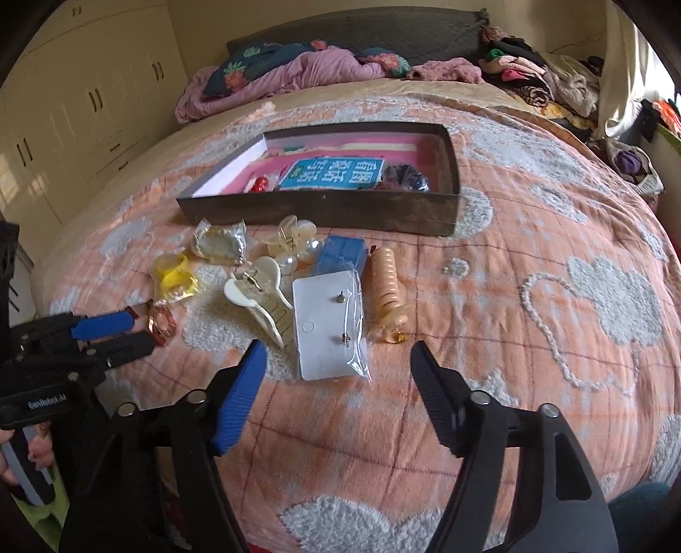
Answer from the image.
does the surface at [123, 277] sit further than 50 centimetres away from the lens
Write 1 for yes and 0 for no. 0
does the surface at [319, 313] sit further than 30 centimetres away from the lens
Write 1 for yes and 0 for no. 0
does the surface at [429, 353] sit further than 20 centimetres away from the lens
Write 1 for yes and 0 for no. 0
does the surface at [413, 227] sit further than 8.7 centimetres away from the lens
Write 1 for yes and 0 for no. 1
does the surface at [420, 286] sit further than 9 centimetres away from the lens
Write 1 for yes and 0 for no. 1
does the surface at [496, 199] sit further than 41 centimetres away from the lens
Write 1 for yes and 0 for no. 0
